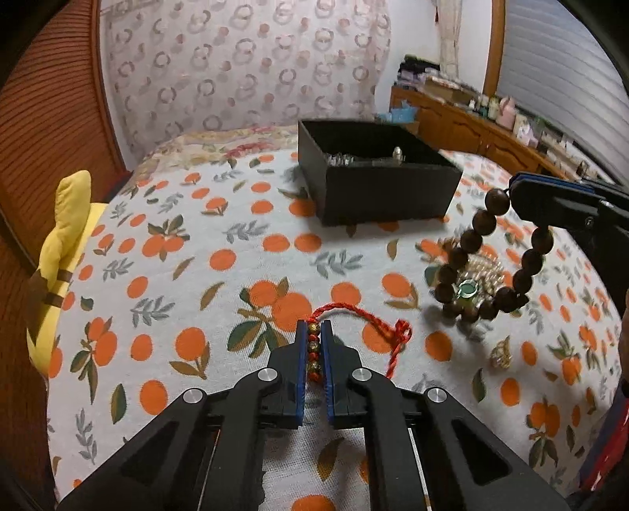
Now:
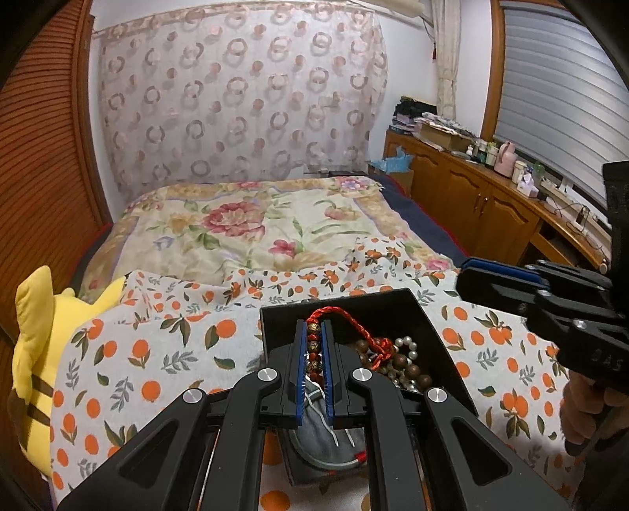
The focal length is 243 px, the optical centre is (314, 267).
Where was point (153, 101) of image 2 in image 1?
[164, 65]
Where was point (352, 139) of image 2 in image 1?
[359, 93]
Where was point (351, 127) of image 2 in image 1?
[357, 81]
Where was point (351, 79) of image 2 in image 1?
[356, 39]
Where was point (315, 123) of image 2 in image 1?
[322, 78]
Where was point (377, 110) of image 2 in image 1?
[382, 67]
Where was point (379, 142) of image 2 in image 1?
[385, 96]
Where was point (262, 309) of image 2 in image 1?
[301, 120]
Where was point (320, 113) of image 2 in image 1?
[326, 69]
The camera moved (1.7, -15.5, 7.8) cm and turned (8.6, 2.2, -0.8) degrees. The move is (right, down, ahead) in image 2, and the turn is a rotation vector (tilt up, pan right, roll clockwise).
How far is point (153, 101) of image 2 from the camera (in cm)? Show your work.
Same point in image 1: (164, 65)
Lens distortion: too large to triangulate
Estimated depth ≈ 115.0 cm
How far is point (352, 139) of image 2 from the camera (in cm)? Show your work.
Same point in image 1: (359, 93)
Lens distortion: too large to triangulate
Estimated depth ≈ 181.8 cm
